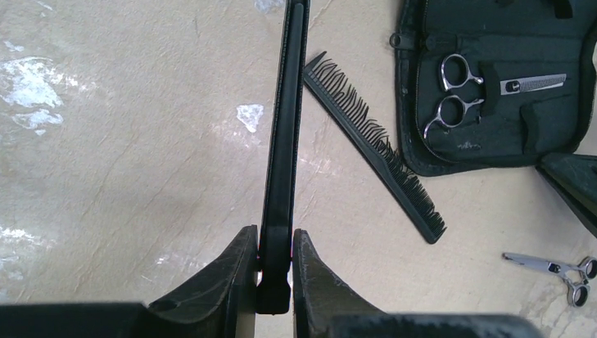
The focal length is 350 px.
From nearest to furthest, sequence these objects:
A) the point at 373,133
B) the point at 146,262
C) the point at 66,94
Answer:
the point at 66,94 < the point at 146,262 < the point at 373,133

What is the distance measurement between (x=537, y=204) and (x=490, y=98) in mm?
126

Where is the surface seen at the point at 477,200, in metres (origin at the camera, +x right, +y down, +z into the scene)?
(0.151, 0.026, 0.297)

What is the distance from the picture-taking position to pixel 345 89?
23.8 centimetres

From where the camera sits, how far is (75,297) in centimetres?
18.5

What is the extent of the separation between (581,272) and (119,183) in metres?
0.45

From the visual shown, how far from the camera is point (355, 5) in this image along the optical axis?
0.23 metres

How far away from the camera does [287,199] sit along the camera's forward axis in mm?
124

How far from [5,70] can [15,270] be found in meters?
0.10

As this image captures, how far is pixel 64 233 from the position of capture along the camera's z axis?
0.591ft

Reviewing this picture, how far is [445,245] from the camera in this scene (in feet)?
0.94

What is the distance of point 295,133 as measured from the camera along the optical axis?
12.2 centimetres

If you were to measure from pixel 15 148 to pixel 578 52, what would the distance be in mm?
428

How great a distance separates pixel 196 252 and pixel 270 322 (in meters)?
0.07

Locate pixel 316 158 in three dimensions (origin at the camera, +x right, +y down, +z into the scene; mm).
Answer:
(12, -7, 234)

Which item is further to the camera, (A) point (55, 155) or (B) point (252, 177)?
(B) point (252, 177)

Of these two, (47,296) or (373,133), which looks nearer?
(47,296)

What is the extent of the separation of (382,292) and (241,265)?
7.82 inches

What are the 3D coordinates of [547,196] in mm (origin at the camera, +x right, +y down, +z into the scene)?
(238, 27, 335)

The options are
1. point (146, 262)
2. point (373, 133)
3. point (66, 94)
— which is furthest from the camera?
point (373, 133)

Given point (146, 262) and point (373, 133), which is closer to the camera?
point (146, 262)

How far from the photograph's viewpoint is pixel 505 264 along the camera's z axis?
1.051 ft

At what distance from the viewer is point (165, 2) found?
0.623 feet
